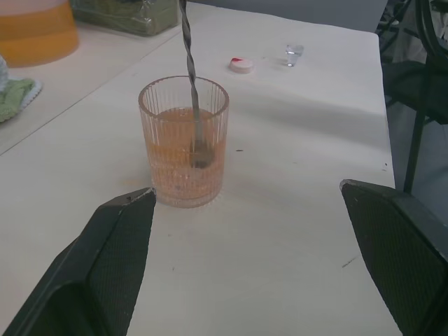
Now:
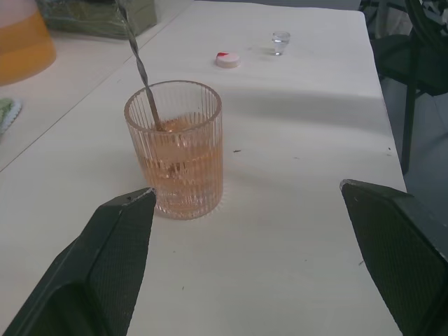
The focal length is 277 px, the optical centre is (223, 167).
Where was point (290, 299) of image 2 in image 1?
[274, 292]
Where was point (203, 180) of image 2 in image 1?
[204, 170]
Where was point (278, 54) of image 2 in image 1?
[290, 65]
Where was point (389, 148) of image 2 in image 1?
[386, 164]
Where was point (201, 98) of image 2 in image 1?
[211, 95]
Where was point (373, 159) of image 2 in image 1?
[369, 172]
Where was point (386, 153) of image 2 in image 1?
[382, 168]
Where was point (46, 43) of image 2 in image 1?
[71, 32]
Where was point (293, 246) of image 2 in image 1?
[282, 244]
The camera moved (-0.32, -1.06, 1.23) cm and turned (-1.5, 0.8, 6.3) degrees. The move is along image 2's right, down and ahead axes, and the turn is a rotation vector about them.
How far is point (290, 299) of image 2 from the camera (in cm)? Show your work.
Match in image 1: (274, 292)
Lens distortion: small
Without the rotation = (274, 292) rotated by (1.5, -0.8, -6.3) degrees = (282, 277)
Parallax in y = 277 - 299 = -22 px
Pixels from centre = 277 - 167 = 110 px
Depth = (focal length · move down - pixels from centre · move ahead) / parallax = (277 · (-1.06) - 110 · 1.23) / (-22) = (-293.62 - 135.3) / (-22) = -428.92 / (-22) = 19.5 cm
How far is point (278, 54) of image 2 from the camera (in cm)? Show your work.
Match in image 1: (290, 65)
Lens distortion: small
Without the rotation = (290, 65) rotated by (1.5, -0.8, -6.3) degrees = (275, 50)
Parallax in y = 50 - 54 = -4 px, too small to triangulate
Depth ≈ 45.6 cm
